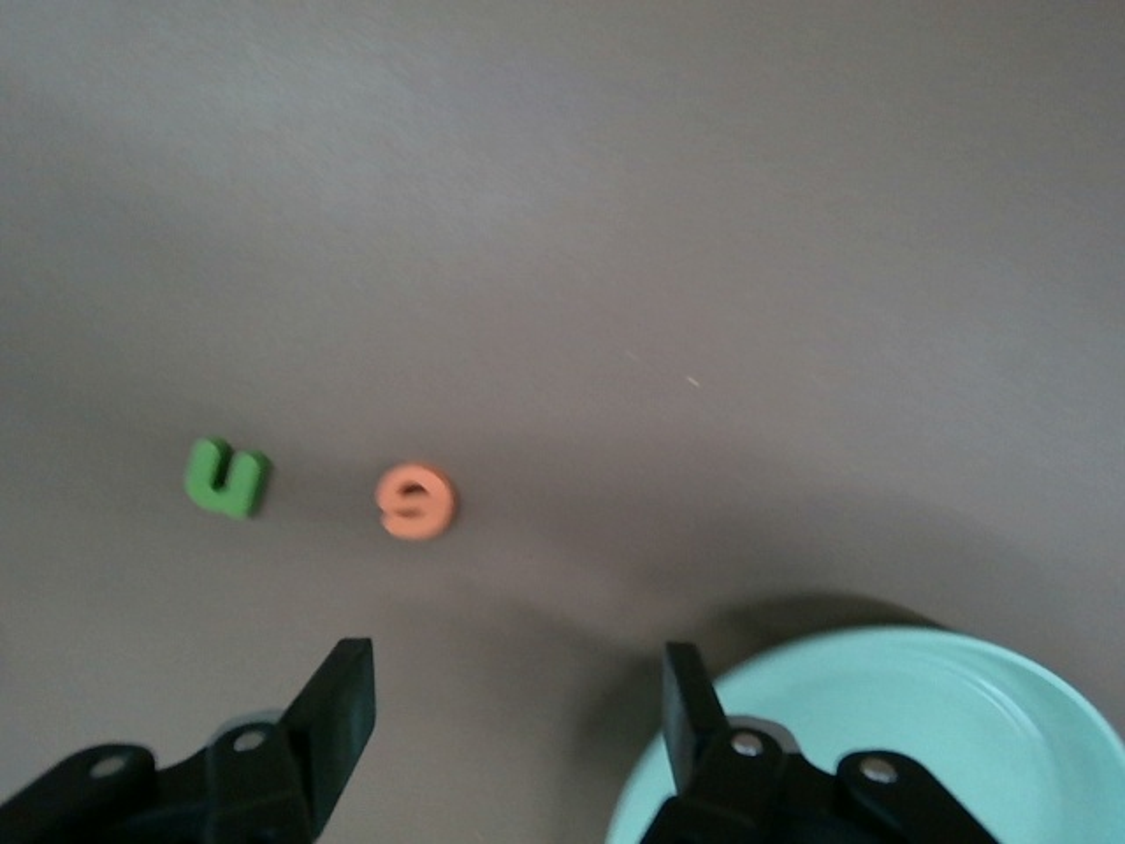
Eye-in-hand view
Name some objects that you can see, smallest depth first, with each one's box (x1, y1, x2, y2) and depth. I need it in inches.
- green toy letter: [185, 438, 271, 519], 9.5 in
- turquoise plate: [606, 628, 1125, 844], 10.0 in

